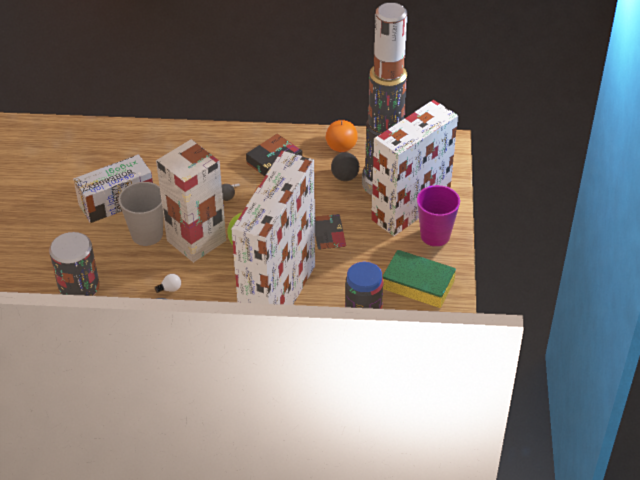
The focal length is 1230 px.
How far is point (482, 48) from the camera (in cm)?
389.9
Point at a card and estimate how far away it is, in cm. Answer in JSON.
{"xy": [329, 231], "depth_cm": 231.9}
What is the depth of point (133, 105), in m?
3.71
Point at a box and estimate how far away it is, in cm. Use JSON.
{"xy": [411, 164], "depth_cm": 221.0}
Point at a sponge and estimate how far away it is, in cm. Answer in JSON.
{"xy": [418, 278], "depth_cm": 219.0}
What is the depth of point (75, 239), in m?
2.16
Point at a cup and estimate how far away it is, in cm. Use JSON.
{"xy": [143, 212], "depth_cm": 221.9}
